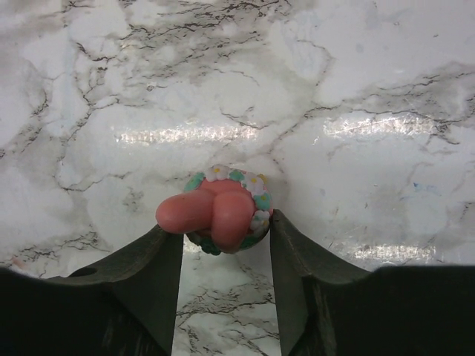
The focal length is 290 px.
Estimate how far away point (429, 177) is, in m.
0.156
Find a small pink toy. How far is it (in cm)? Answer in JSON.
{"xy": [223, 209], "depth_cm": 12.0}
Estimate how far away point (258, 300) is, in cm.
17.8
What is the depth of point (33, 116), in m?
0.203
